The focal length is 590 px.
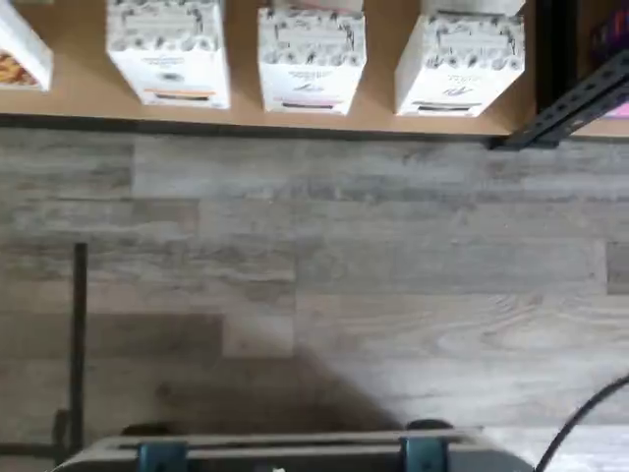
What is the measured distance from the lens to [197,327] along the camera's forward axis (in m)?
0.881

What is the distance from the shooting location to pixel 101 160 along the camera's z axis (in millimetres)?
897

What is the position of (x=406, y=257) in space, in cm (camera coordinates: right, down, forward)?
(12.8, 1.6, 91.0)

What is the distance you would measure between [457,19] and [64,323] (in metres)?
0.675

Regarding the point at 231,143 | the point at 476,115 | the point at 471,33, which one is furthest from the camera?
the point at 231,143

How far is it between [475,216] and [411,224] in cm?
10.1

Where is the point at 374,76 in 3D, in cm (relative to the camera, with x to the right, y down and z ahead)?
(7.6, -24.8, 86.5)

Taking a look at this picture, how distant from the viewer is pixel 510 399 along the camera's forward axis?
2.950 feet

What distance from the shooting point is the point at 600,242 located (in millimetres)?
933

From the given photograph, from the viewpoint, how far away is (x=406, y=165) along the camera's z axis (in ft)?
3.040

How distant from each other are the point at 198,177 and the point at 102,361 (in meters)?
0.304

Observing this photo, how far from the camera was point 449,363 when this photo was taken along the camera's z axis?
898 millimetres

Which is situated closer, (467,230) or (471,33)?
(471,33)

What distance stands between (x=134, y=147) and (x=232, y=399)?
15.95 inches

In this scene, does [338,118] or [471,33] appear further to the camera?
[338,118]

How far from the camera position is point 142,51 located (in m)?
0.661

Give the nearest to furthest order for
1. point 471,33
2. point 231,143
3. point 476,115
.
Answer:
point 471,33 → point 476,115 → point 231,143

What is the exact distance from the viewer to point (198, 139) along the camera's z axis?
91.0 centimetres

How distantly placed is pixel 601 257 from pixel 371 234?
0.362m

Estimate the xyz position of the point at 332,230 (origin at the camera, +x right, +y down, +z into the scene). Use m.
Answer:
(0.015, -0.025, 0.907)

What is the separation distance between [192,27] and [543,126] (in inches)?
19.06

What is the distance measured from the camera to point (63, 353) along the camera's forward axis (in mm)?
867
